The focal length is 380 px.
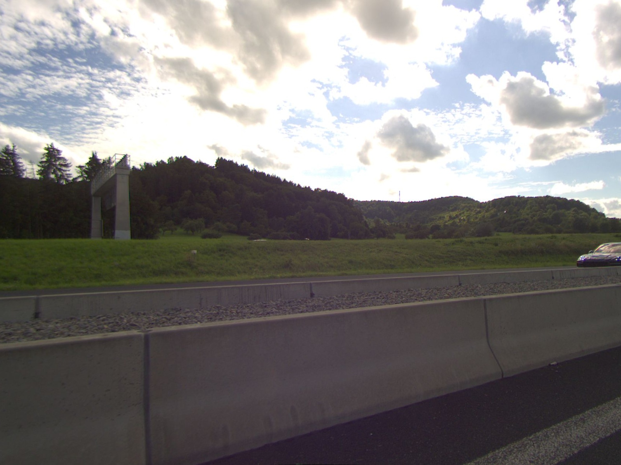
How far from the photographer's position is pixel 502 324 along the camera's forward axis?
4.39m

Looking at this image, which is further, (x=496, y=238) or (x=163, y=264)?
(x=496, y=238)

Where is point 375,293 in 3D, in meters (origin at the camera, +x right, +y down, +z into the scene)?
(1.02, 0.92, 5.89)

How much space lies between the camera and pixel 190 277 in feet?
57.8

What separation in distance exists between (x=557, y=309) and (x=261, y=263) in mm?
19244

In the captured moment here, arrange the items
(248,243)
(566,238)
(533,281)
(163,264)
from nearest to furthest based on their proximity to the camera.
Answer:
(533,281) → (163,264) → (248,243) → (566,238)

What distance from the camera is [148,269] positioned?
20.0 m

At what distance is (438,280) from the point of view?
296 inches

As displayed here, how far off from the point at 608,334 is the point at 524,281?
2.36 meters

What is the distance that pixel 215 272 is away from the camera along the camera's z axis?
21.0 metres

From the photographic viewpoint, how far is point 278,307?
15.3 ft

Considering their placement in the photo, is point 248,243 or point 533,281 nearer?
point 533,281

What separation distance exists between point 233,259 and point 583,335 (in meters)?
19.9

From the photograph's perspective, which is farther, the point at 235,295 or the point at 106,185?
the point at 106,185

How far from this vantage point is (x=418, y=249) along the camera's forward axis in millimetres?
33209

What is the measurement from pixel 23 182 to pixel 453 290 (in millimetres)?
82841

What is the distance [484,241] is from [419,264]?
14.4m

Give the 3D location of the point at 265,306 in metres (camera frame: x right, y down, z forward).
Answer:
(-0.56, 0.90, 4.80)

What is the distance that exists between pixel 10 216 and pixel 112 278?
6298 cm

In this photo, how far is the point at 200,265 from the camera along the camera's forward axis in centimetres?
2147

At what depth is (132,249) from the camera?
2268 cm

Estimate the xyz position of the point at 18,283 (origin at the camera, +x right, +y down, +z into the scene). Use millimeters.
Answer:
(-10954, 1855, 14607)

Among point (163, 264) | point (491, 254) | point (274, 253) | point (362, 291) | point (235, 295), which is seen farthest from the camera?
point (491, 254)
